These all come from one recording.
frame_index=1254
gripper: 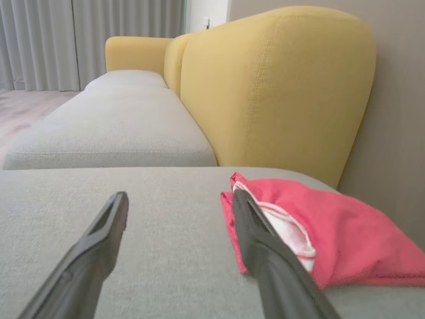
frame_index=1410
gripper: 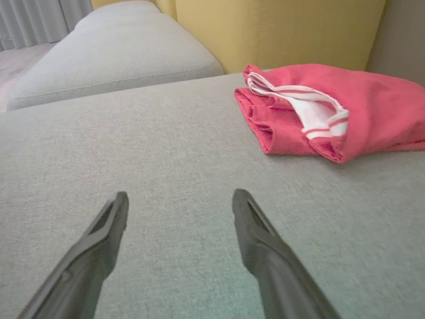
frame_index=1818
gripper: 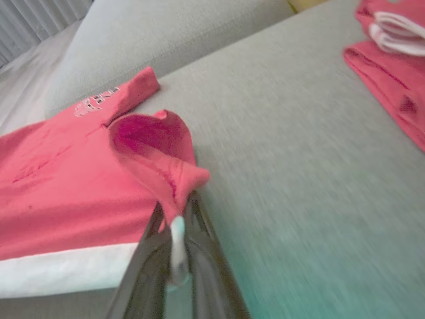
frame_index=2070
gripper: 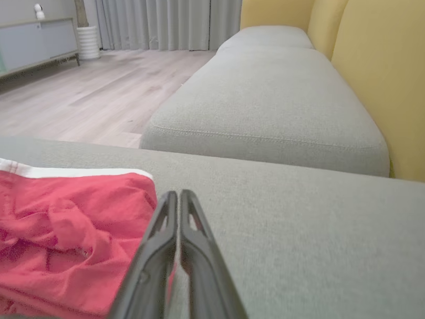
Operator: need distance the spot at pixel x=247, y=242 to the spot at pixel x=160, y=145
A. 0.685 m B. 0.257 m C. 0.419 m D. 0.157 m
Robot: C
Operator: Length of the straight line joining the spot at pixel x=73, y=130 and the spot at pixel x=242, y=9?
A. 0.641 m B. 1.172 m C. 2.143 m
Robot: C
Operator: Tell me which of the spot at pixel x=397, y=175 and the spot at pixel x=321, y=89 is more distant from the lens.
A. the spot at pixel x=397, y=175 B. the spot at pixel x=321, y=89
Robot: B
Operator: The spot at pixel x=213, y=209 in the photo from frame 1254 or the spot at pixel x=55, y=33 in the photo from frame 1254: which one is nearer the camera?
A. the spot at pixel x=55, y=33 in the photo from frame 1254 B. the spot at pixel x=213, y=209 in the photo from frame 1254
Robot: B
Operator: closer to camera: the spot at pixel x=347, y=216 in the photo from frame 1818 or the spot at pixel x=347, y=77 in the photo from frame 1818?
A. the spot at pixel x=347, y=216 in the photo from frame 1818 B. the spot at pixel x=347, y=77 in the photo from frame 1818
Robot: A
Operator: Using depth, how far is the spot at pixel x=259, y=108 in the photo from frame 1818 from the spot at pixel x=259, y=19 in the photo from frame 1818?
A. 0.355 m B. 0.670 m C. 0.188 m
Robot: A
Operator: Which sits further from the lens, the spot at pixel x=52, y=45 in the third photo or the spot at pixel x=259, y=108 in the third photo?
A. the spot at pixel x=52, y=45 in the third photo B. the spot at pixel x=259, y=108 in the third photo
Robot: A
